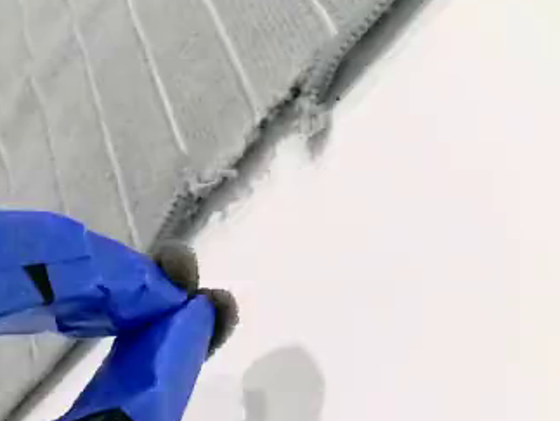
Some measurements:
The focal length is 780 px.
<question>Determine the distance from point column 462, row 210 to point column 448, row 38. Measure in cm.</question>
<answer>They're about 3 centimetres apart.</answer>
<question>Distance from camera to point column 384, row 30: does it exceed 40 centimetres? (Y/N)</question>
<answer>N</answer>
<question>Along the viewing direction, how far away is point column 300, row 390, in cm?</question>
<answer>Its depth is about 15 centimetres.</answer>
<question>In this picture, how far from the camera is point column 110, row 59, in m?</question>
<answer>Looks like 0.25 metres.</answer>
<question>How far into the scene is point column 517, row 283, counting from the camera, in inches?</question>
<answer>5 inches from the camera.</answer>
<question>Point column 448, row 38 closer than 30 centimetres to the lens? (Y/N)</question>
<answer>Y</answer>
